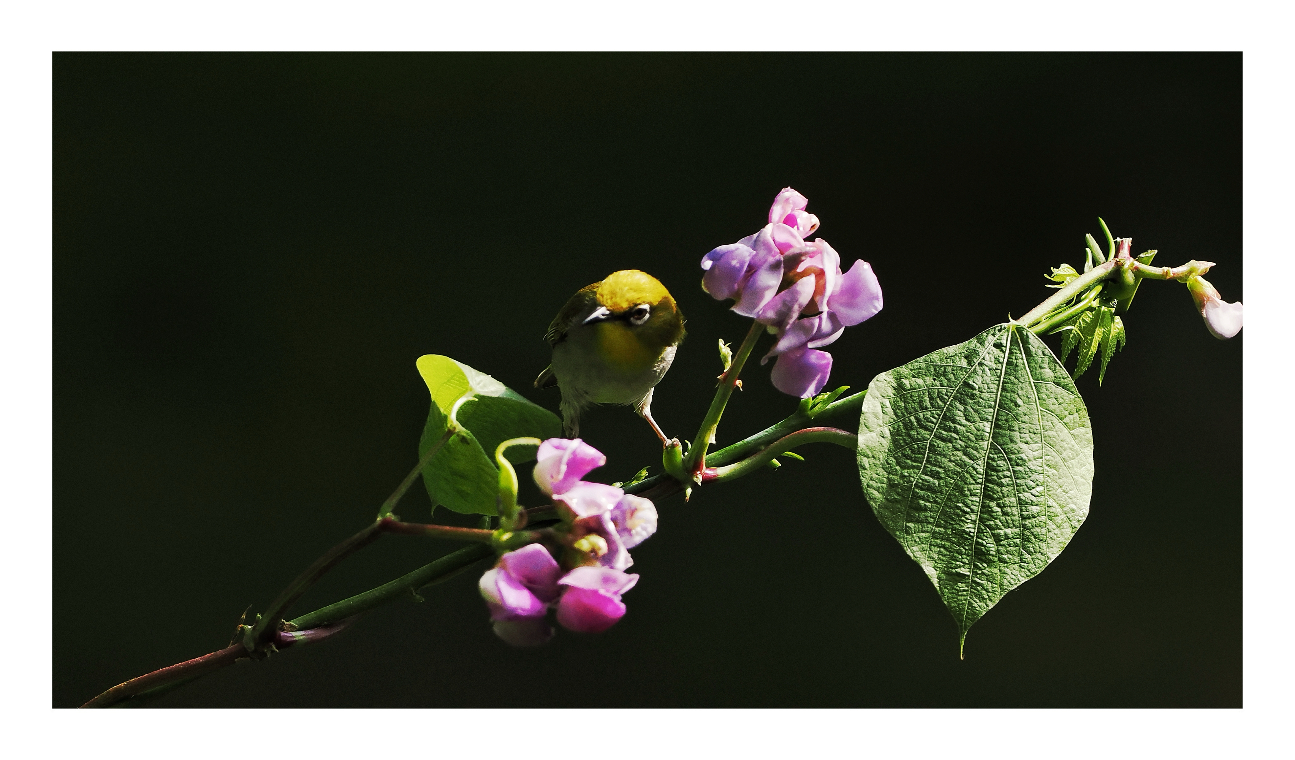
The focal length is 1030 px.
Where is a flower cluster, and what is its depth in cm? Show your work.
Location: (793, 292)
Edges: (770, 209), (827, 380)
Span in the image = sqrt((827 - 770)**2 + (380 - 209)**2) = 180 px
Actual span ~ 4.9 cm
Distance = focal length * actual span / span in the image = 1030 * 4.9 / 180 = 28.0 cm
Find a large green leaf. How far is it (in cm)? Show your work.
Location: (978, 464)
Edges: (960, 645), (980, 334)
Span in the image = sqrt((980 - 960)**2 + (645 - 334)**2) = 312 px
Actual span ~ 8.8 cm
Distance = focal length * actual span / span in the image = 1030 * 8.8 / 312 = 29.1 cm
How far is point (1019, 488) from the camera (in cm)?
28.9
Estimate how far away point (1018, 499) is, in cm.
28.8
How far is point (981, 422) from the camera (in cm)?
29.8
